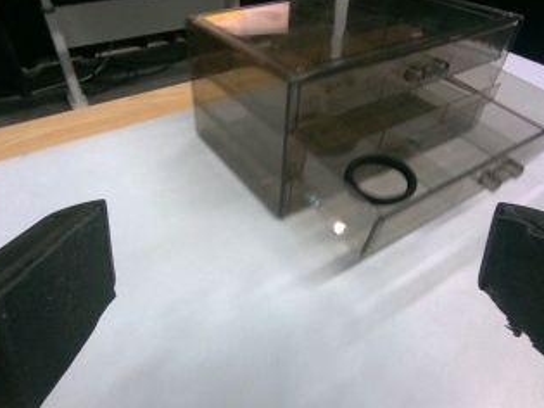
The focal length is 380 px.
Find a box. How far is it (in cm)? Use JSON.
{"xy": [344, 71], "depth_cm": 22.1}
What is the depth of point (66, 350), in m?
0.07
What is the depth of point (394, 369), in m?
0.19
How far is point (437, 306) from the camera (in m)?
0.22
